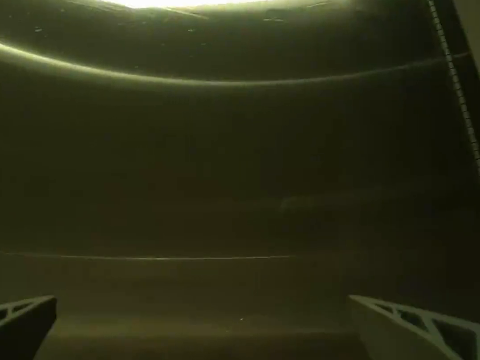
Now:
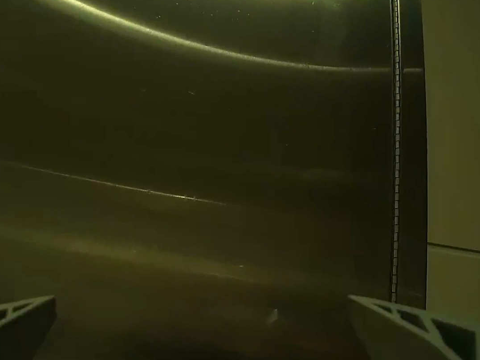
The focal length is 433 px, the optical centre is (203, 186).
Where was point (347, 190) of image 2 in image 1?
[452, 274]
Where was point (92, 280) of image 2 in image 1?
out of view
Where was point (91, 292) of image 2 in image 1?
out of view
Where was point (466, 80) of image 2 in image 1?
out of view
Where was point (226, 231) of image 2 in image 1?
out of view
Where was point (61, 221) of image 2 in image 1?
out of view
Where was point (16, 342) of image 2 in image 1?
on the gripper
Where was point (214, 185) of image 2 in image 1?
[294, 301]
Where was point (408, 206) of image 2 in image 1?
out of view
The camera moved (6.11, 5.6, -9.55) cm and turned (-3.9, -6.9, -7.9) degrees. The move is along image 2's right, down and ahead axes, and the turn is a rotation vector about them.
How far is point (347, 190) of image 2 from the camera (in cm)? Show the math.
In image 1: (452, 274)
Lens distortion: too large to triangulate
Depth ≈ 33.0 cm
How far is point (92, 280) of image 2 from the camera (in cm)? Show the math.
In image 1: out of view, so can't triangulate
Depth ≈ 30.0 cm
